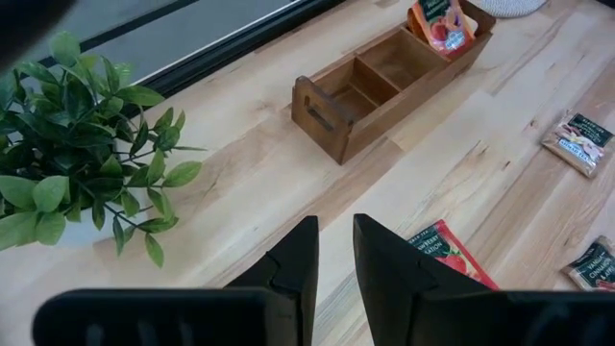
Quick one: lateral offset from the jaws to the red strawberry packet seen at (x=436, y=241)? Right: 10.5cm.
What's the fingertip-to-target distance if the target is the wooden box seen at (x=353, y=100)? Approximately 26.5cm.
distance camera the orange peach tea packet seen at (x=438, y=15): Approximately 35.0cm.
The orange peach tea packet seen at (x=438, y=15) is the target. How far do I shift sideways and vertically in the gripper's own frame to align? Right: 13.5cm, up: 10.6cm.
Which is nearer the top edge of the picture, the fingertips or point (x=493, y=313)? The fingertips.
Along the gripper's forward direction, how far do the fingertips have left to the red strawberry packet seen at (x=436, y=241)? Approximately 14.9cm.
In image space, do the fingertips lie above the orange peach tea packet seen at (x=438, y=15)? No.
